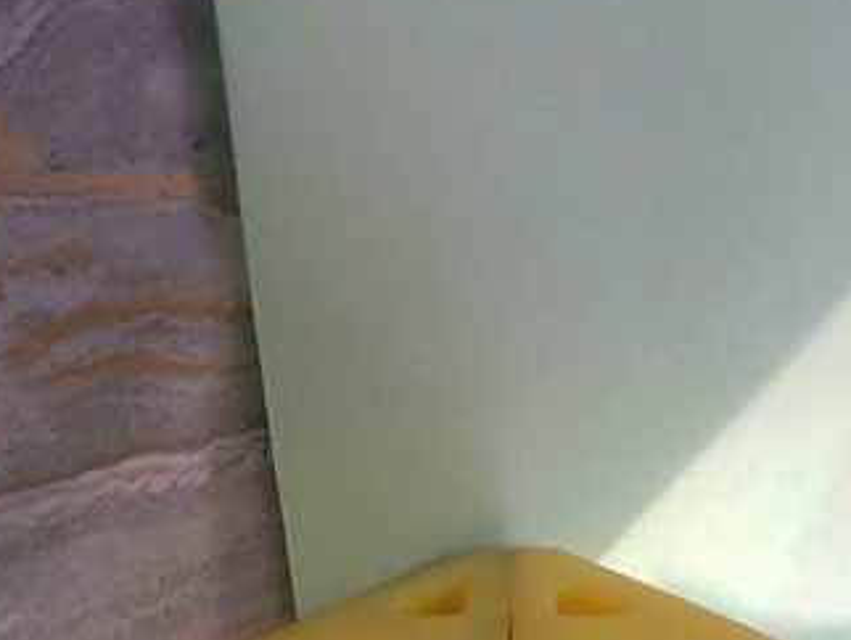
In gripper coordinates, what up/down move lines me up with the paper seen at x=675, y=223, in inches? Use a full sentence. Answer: In the gripper frame, the vertical correction needed to align with the paper seen at x=675, y=223 is 1.3in up.
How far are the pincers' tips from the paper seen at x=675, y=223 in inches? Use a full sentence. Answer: The straight-line distance between the gripper tips and the paper seen at x=675, y=223 is 1.5in.
